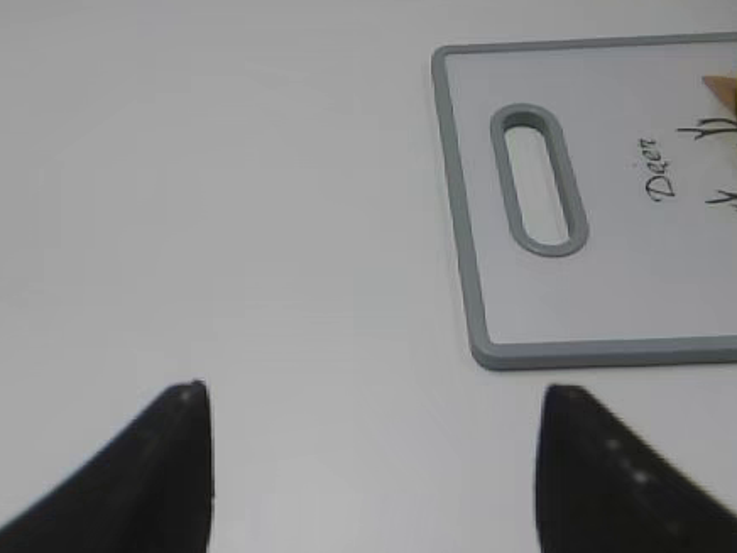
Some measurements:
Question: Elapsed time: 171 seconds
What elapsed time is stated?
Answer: 171 seconds

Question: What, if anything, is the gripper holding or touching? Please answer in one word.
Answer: Nothing

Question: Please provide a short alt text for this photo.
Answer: A grey-edged white board with a slot-shaped handle lies partly in view on a pale surface, with two dark gripper fingers in the foreground.

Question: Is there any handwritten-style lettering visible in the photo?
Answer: Yes, there is.

Question: Need to know the nearer one: the board at pixel (624, 301) or the spot at (180, 536).
Answer: The spot at (180, 536).

